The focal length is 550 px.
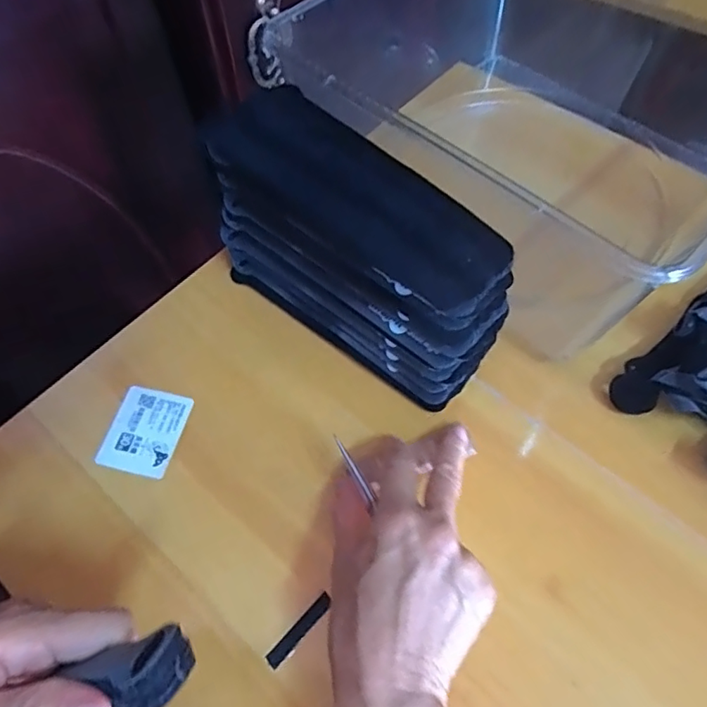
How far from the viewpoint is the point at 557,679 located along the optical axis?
308 mm

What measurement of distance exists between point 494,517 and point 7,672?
0.261 meters

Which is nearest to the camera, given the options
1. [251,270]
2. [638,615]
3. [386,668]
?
[386,668]

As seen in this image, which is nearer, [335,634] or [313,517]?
[335,634]

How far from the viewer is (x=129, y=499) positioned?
0.364 meters

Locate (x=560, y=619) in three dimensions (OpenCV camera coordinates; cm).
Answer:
(12.0, 15.4, 32.2)

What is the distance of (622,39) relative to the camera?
2.986ft

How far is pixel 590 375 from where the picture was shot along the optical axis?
398 mm

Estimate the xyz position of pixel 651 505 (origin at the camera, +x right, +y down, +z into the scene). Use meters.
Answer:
(0.188, 0.096, 0.351)

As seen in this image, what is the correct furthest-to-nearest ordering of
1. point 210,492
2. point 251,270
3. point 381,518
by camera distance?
1. point 251,270
2. point 210,492
3. point 381,518

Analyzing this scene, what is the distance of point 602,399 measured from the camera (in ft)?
1.277

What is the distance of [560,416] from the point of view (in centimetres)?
38.5

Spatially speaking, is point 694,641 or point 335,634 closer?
point 335,634

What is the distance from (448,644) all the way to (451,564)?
0.117 feet

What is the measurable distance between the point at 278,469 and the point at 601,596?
0.212 meters

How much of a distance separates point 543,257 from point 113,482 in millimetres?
359

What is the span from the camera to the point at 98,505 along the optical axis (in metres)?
0.356

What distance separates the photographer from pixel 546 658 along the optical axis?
0.312m

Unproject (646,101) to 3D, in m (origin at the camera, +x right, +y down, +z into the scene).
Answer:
(0.530, -0.457, 1.003)

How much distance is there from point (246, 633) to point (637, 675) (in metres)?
0.219

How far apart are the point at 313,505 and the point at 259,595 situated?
61mm

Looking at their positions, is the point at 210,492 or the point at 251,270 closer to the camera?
the point at 210,492

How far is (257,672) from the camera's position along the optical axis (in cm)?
30.7
